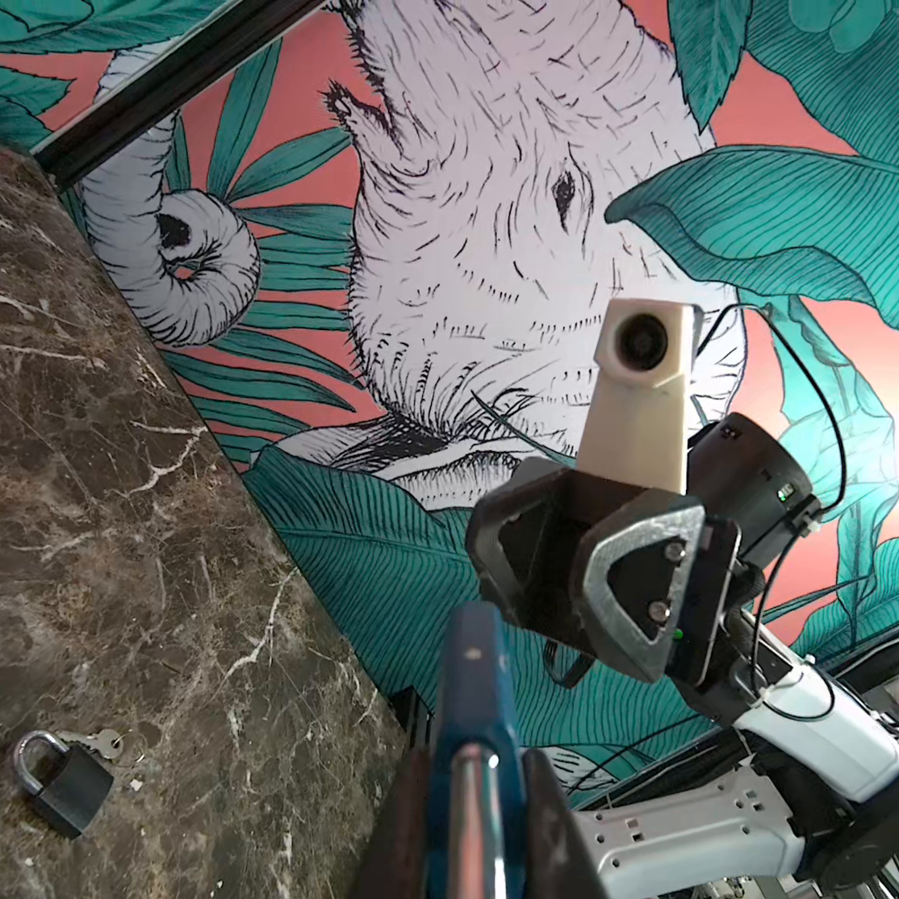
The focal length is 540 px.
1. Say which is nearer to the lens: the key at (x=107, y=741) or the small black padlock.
small black padlock
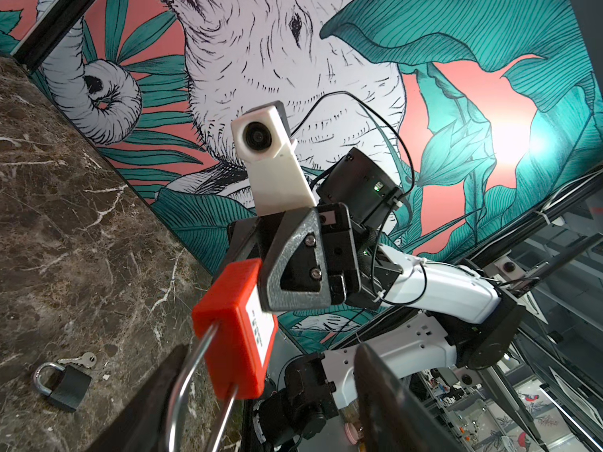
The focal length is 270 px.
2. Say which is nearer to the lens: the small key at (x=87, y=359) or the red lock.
red lock
